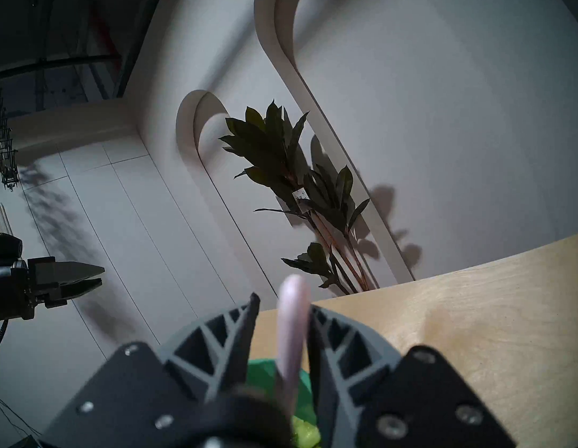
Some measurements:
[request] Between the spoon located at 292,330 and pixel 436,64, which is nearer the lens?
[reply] The spoon located at 292,330
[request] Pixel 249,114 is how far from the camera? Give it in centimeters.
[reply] 122.6 centimeters
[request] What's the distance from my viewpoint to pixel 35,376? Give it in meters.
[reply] 1.344 meters
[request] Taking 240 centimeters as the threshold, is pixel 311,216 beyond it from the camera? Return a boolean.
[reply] False
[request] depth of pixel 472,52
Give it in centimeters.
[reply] 97.4 centimeters
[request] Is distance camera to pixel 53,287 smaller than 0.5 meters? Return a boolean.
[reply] True
